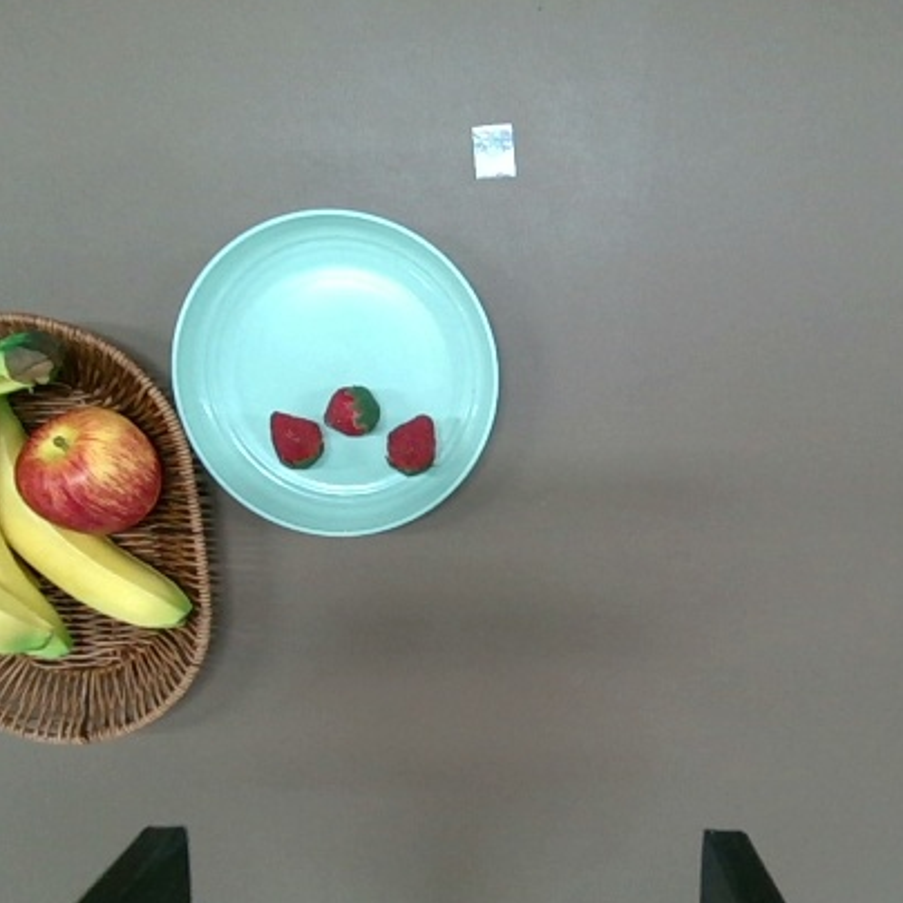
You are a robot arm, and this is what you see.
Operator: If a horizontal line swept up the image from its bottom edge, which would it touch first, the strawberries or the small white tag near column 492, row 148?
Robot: the strawberries
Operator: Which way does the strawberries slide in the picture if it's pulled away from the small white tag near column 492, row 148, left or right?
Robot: left
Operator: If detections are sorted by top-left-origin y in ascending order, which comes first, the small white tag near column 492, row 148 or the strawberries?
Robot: the small white tag
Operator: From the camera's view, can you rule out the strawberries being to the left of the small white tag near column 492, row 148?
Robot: no
